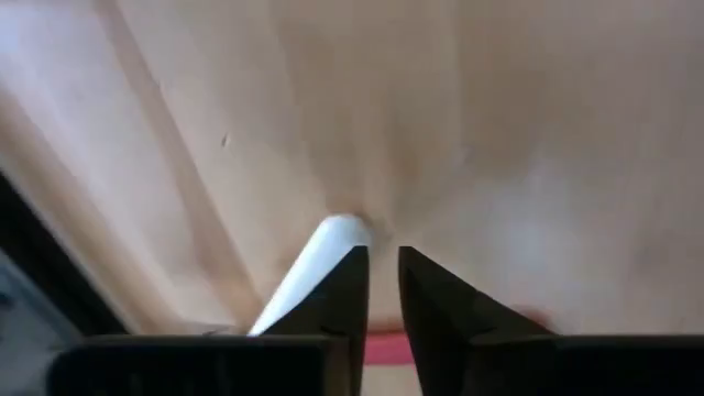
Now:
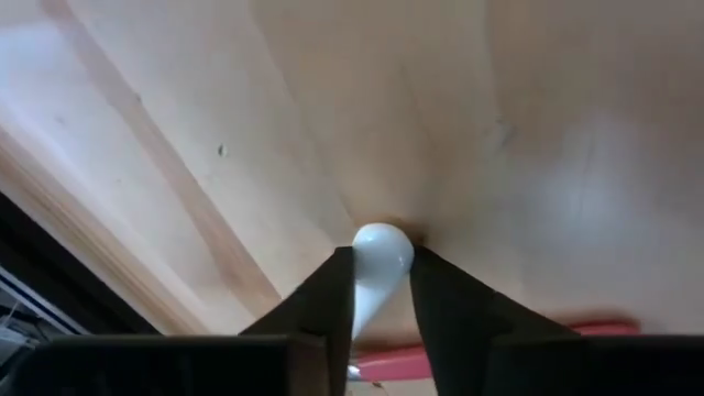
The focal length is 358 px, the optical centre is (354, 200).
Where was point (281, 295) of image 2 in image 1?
[254, 283]
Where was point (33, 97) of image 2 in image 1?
[55, 73]
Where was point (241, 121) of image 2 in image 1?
[248, 118]
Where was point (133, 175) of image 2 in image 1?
[135, 155]
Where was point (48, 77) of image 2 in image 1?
[77, 58]
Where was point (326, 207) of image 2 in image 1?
[309, 202]
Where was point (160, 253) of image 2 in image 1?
[142, 233]
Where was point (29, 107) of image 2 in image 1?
[48, 81]
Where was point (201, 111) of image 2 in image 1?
[214, 106]
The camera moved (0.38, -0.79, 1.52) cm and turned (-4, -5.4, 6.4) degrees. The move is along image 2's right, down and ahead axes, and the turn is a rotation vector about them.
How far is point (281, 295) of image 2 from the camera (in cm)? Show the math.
Match in image 1: (254, 283)
Lens distortion: small
Corrected for the turn = (254, 283) rotated by (4, 5.4, -6.4) degrees = (299, 264)
Disparity in y = 264 − 295 = -31 px
Pixels from centre = 264 − 200 = 64 px
Depth = (focal length × move down − pixels from centre × move ahead) / disparity = (358 × (-0.79) − 64 × 1.52) / (-31) = (-282.82 − 97.28) / (-31) = -380.1 / (-31) = 12.3 cm
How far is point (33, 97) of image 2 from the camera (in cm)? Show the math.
Match in image 1: (55, 73)
Lens distortion: small
Corrected for the turn = (55, 73) rotated by (4, 5.4, -6.4) degrees = (90, 86)
Disparity in x = 90 − 33 = 57 px
Pixels from centre = 90 − 354 = -264 px
Depth = (focal length × move right − pixels from centre × move ahead) / disparity = (358 × 0.38 − (-264) × 1.52) / 57 = (136.04 − (-401.28)) / 57 = 537.32 / 57 = 9.4 cm
